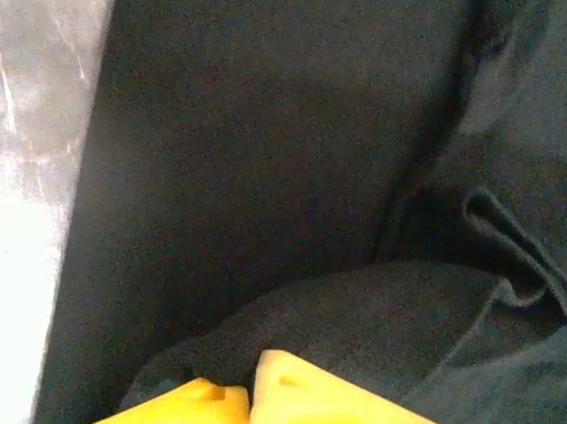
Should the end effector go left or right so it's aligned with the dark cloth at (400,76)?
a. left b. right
b.
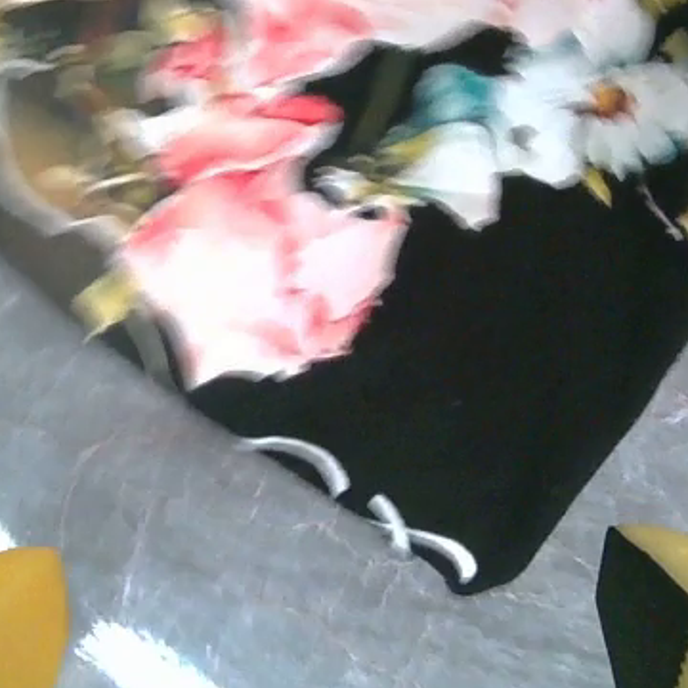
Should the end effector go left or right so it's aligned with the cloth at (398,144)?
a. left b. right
b.
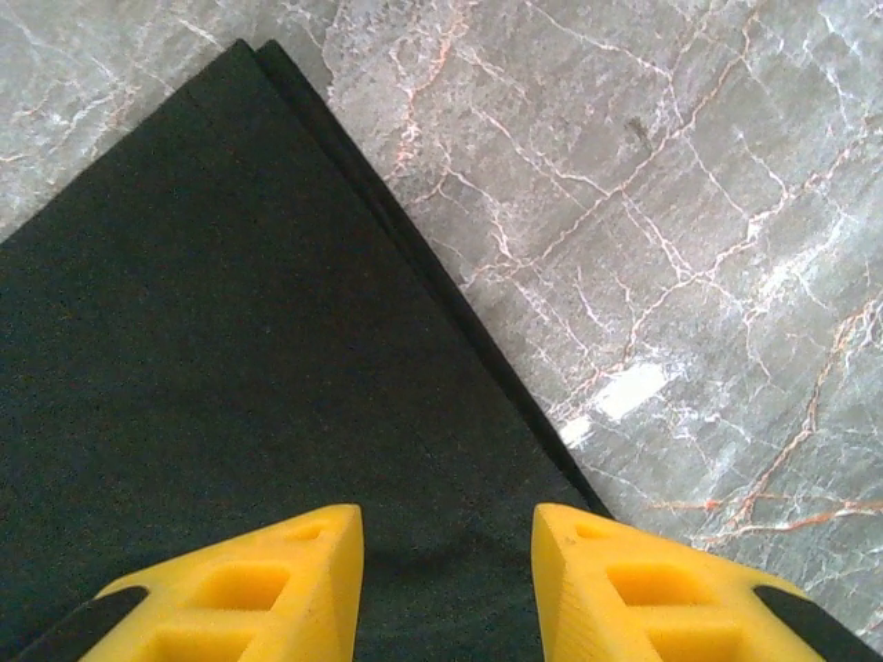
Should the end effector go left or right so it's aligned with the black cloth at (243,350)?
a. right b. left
b.
